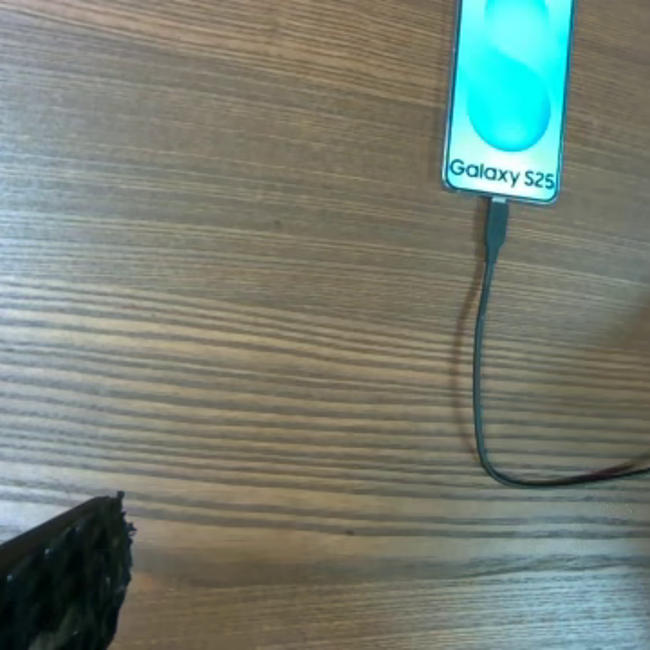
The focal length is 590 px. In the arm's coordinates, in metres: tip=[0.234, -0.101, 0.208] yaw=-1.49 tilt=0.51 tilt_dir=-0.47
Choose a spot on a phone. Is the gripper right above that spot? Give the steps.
Phone: at (513, 33)
Going straight down, the gripper lands at: (292, 377)
Gap right in the image ≈ 0.120 m
Gap up in the image ≈ 0.192 m
Image right, in the arm's axes = (cos(yaw), sin(yaw)) = (cos(-1.49), sin(-1.49)) = (0.081, -0.997)
Image up, in the arm's axes = (-sin(yaw), cos(yaw)) = (0.997, 0.081)
Move = gap right * image right + gap up * image up = 0.120 * (0.081, -0.997) + 0.192 * (0.997, 0.081) = (0.201, -0.104) m
Target = tip + move = (0.234, -0.101) + (0.201, -0.104) = (0.435, -0.205) m
Length of the move = sqrt(0.201^2 + (-0.104)^2) = 0.226 m
Lined up (within 0.02 m)? 0.226 >= 0.02, so no
